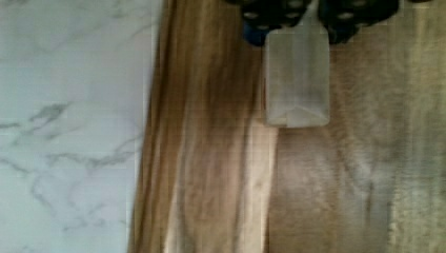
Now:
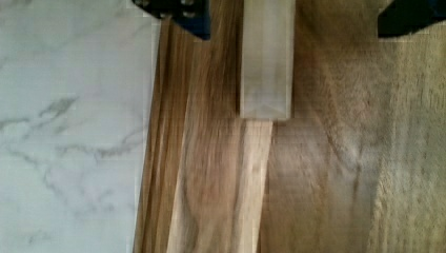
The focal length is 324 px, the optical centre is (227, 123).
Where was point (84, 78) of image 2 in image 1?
[78, 83]
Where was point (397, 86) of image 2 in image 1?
[411, 98]
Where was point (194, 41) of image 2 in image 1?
[194, 45]
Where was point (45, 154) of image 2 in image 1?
[34, 163]
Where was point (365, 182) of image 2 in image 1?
[379, 202]
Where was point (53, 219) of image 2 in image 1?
[39, 233]
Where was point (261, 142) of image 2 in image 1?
[264, 155]
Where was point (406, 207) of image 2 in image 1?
[425, 232]
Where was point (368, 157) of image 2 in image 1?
[381, 174]
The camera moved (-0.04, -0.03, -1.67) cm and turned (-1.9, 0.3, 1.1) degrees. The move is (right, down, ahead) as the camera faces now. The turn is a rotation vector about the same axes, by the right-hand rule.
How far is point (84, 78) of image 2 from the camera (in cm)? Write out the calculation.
In image 1: (78, 83)
Lens distortion: small
With the camera's turn undone = (78, 83) rotated by (1.9, -0.3, -1.1) degrees = (74, 75)
Disparity in x = 74 - 84 = -10 px
Pixels from centre = 74 - 227 = -153 px
Depth = (focal length × move right - pixels from centre × move ahead) / disparity = (324 × (-0.04) - (-153) × (-1.67)) / (-10) = (-12.96 - 255.51) / (-10) = -268.47 / (-10) = 26.8 cm
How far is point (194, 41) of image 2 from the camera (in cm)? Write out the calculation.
In image 1: (194, 45)
Lens distortion: small
With the camera's turn undone = (194, 45) rotated by (1.9, -0.3, -1.1) degrees = (190, 34)
Disparity in y = 34 - 41 = -7 px, too small to triangulate
Depth ≈ 24.0 cm
